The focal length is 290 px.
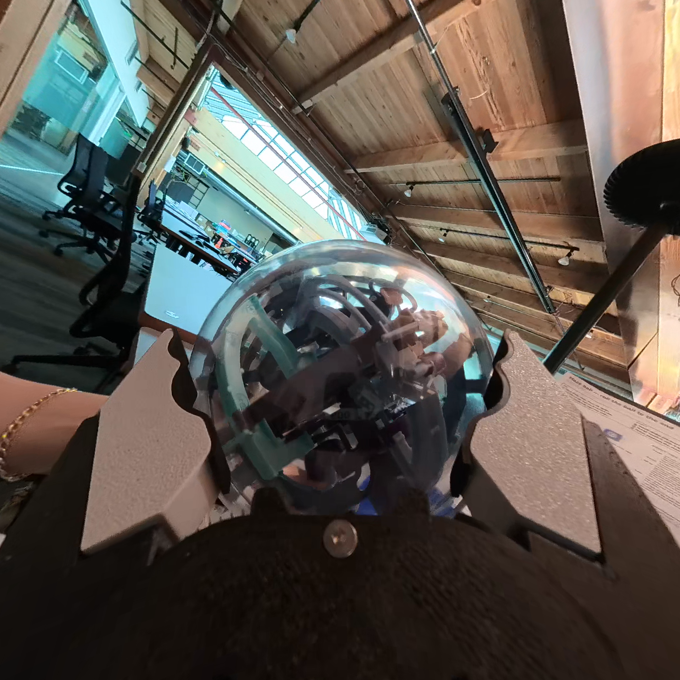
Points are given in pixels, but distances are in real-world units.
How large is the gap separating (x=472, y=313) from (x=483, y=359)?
2.3cm

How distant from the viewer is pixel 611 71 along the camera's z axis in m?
1.484

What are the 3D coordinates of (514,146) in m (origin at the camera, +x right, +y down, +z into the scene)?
(1.674, -1.858, 2.739)

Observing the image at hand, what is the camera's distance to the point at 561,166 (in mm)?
2863

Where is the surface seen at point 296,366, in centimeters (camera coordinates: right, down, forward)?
(-1.7, 1.1, 11.3)

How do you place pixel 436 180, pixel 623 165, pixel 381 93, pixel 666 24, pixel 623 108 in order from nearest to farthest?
pixel 623 165
pixel 666 24
pixel 623 108
pixel 381 93
pixel 436 180

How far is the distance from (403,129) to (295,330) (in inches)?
184.37

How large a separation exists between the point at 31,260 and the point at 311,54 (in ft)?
12.704

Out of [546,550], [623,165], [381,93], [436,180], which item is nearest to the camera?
[546,550]

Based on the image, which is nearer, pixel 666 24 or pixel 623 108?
pixel 666 24

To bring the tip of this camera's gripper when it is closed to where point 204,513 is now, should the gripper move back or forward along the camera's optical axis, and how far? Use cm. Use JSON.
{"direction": "back", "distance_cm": 8.4}

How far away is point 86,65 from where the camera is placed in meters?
4.281

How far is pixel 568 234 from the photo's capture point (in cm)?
328.1

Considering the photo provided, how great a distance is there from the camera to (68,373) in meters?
1.382

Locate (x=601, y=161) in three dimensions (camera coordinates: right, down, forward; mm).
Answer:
(1388, -945, 1512)

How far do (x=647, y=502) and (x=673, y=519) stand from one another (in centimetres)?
63.5

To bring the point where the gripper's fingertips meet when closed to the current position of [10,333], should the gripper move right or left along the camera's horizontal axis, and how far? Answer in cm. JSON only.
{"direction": "left", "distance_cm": 163.8}

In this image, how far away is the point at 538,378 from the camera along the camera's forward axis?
0.091 m

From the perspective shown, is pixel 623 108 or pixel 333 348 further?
pixel 623 108

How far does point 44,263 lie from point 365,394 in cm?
325.7

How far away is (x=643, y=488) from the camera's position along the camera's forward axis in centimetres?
47.9

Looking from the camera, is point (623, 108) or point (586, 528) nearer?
point (586, 528)

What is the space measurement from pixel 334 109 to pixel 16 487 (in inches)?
210.18

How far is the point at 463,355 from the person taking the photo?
0.121 meters

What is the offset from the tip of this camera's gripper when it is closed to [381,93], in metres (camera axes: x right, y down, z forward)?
(0.505, -2.976, 3.306)

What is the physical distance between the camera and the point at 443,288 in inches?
5.25

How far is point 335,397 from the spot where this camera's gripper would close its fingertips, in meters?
0.055
